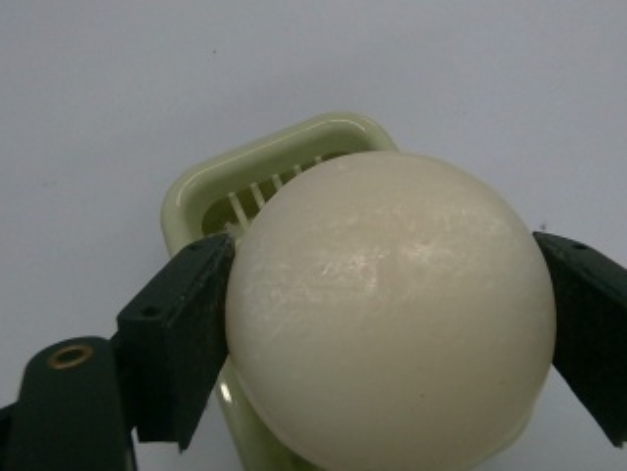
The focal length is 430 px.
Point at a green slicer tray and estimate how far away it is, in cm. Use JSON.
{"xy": [220, 193], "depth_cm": 15.4}
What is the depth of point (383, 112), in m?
0.196
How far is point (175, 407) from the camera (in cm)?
6.8
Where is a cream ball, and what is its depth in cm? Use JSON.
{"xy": [392, 316], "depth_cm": 7.1}
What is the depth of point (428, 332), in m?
0.071
